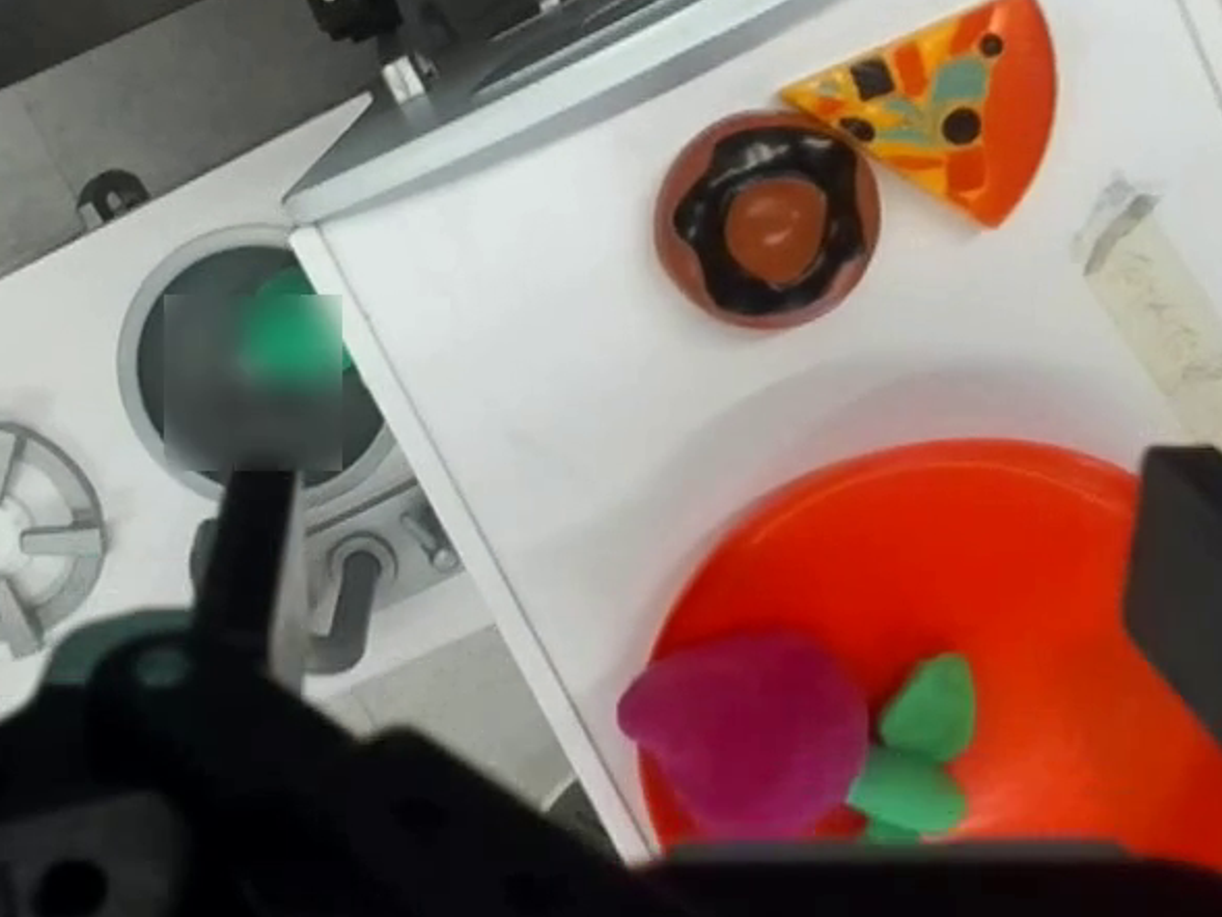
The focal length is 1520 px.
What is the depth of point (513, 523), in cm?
45.7
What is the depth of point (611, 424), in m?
0.449
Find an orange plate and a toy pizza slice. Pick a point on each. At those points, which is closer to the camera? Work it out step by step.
Orange plate: pixel (942, 546), depth ~ 44.7 cm
Toy pizza slice: pixel (942, 100), depth ~ 40.2 cm
Compare the depths: 40.2 < 44.7
Closer to the camera: toy pizza slice
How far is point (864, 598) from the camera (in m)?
0.452
